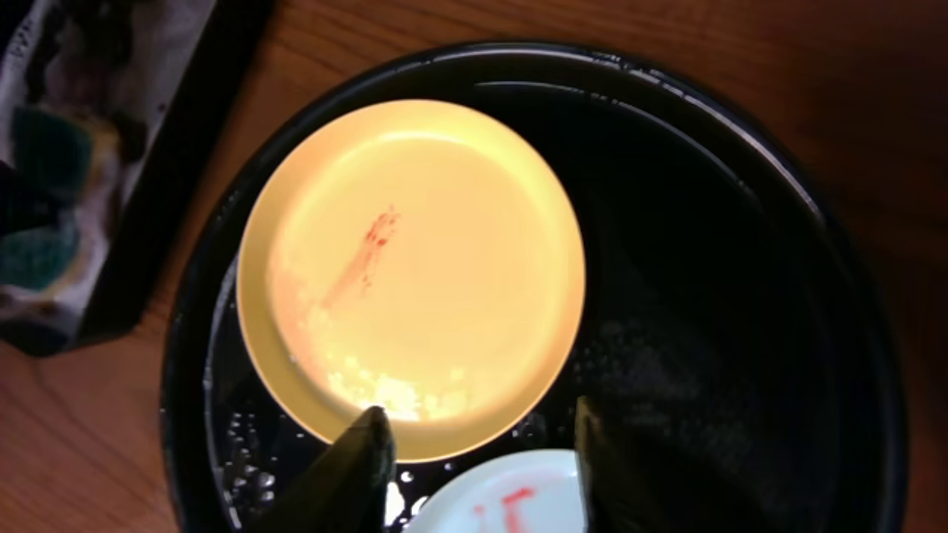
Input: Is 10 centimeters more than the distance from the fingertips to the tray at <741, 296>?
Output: No.
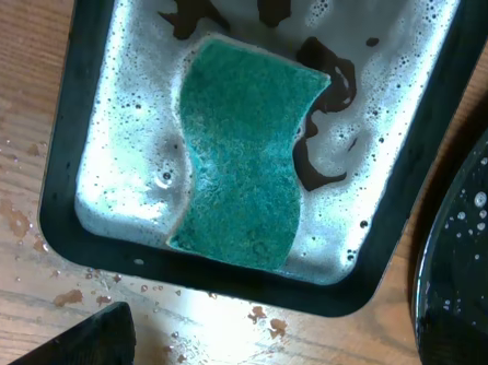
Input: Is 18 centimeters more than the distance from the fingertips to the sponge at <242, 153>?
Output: Yes.
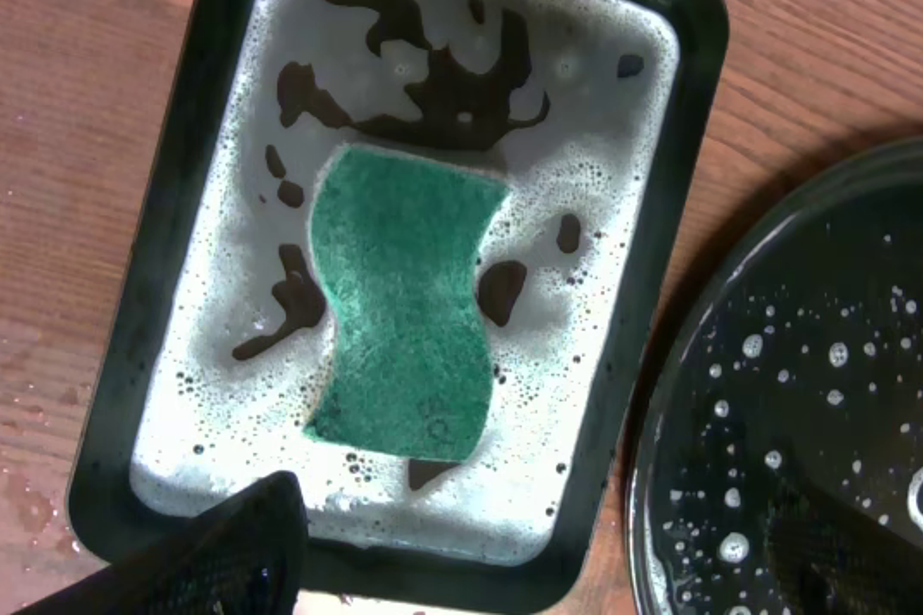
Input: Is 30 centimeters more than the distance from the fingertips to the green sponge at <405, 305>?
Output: Yes.
